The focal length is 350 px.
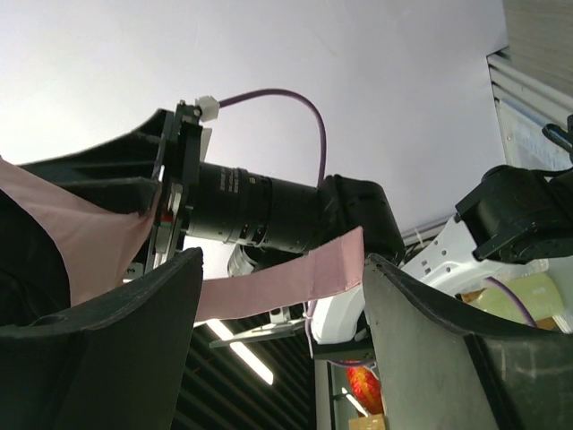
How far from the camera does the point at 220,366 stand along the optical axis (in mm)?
3094

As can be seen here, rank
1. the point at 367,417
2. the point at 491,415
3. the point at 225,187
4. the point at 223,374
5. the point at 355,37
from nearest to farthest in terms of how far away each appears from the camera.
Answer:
the point at 491,415
the point at 225,187
the point at 355,37
the point at 223,374
the point at 367,417

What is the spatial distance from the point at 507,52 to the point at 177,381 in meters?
0.625

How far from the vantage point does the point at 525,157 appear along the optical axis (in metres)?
0.563

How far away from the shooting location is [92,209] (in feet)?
0.590

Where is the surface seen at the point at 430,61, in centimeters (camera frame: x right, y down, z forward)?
(22.4, -24.1, 54.8)

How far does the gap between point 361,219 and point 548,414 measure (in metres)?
0.237

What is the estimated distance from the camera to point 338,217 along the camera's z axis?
0.924ft

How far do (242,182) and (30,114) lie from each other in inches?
21.11

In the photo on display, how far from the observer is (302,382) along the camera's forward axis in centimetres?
398.3

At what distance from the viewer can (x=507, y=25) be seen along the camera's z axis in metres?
0.448

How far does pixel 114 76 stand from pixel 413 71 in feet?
1.571

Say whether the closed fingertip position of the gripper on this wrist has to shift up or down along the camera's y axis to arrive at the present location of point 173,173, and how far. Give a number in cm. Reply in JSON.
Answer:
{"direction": "up", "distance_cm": 4.5}

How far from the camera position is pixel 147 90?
0.571 m

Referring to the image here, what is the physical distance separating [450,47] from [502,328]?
0.583 m

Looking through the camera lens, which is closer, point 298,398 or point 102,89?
point 102,89

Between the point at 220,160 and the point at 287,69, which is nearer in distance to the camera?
the point at 287,69

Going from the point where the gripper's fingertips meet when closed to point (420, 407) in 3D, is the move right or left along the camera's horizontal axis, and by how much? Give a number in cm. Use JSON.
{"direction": "right", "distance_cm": 3.5}

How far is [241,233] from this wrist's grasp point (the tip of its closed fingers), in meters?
0.111

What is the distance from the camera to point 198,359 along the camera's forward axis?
2.889 m

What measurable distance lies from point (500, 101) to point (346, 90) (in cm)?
24.7

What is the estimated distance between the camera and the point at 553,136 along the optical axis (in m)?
0.400

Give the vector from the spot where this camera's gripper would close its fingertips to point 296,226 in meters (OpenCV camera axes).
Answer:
(0.010, -0.009, 0.116)

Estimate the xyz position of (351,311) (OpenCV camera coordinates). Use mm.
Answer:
(74, 112, 406)

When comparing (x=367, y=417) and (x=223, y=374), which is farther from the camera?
(x=367, y=417)

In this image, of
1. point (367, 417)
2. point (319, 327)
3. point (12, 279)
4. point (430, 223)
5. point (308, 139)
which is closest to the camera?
point (12, 279)

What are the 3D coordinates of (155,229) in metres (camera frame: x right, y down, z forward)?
(-0.080, 0.009, 0.211)
